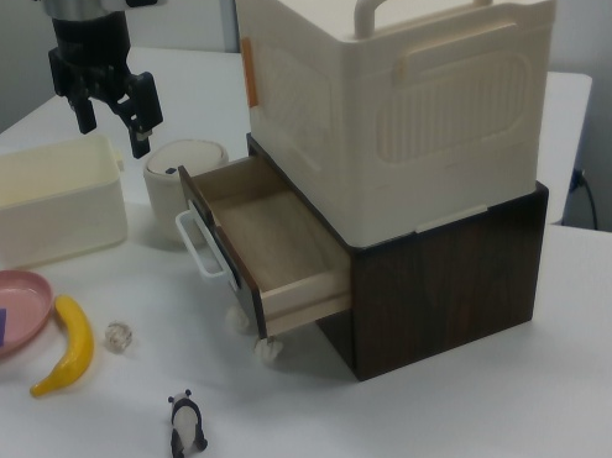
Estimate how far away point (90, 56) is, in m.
0.76
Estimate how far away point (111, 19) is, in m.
0.76
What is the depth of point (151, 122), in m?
0.80
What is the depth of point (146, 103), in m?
0.79
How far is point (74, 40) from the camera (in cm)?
75.4
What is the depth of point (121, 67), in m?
0.79
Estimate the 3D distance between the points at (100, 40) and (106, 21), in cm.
2.0
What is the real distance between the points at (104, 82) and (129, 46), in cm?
4.6
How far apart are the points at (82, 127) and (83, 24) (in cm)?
15.6
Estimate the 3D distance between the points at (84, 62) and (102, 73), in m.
0.03
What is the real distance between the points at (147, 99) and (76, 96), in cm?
10.5
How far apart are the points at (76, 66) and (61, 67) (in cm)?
7.4
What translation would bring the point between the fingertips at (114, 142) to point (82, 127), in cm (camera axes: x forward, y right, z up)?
1.3, -4.0, 1.9
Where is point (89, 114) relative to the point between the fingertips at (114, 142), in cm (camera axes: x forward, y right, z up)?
1.4, -3.1, 3.5
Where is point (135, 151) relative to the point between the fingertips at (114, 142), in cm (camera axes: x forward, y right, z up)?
-4.0, 2.9, -1.4
